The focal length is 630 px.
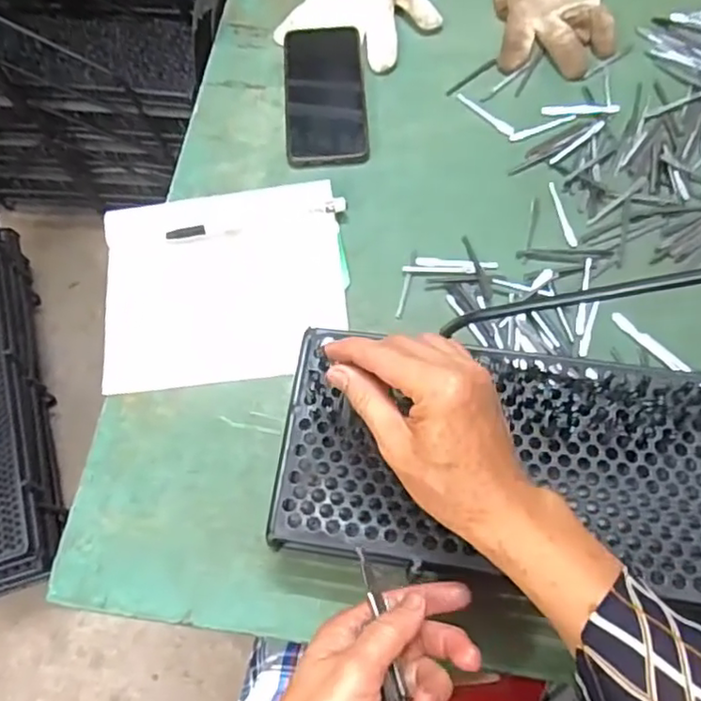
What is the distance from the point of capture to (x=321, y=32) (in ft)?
2.088

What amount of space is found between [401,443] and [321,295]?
0.228 meters

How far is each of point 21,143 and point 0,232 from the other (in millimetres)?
193

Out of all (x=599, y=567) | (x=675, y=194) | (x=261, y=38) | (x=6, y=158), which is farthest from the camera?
(x=6, y=158)

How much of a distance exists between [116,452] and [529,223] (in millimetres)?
389

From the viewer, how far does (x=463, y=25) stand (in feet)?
2.108

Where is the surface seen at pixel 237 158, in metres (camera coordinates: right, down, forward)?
(-0.107, -0.181, 0.589)

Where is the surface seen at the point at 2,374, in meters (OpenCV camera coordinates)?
(-0.522, 0.036, 0.938)

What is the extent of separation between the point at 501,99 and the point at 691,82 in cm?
18.1

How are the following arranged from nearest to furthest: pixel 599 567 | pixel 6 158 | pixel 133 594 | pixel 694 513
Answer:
pixel 599 567 < pixel 694 513 < pixel 133 594 < pixel 6 158

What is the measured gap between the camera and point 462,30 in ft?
2.104

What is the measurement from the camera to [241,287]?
1.737 ft

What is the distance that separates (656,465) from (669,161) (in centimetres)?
31.4

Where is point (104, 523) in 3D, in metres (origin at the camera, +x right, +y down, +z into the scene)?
(-0.176, 0.124, 0.448)

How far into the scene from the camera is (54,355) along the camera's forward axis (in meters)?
1.238

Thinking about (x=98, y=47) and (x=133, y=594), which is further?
(x=98, y=47)

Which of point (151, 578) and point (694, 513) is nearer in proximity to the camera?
point (694, 513)

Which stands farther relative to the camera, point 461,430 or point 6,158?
point 6,158

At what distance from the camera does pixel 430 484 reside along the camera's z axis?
0.313m

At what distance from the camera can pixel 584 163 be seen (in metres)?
0.562

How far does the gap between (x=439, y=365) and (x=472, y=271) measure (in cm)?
22.8

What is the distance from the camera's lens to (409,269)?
1.729 feet

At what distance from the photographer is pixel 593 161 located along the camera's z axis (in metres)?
0.563
